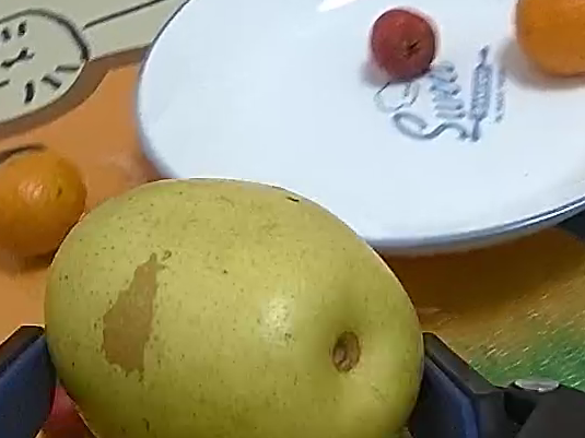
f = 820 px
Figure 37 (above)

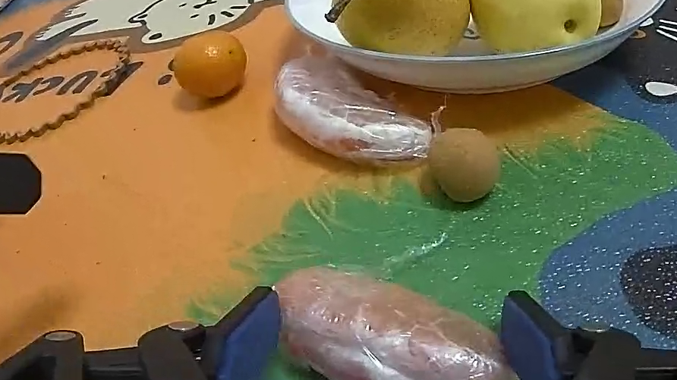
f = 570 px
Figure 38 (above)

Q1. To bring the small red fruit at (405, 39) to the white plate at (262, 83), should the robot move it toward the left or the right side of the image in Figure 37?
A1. Left

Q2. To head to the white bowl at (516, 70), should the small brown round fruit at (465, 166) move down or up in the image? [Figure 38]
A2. Up

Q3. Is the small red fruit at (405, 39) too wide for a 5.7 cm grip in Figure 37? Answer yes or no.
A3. No

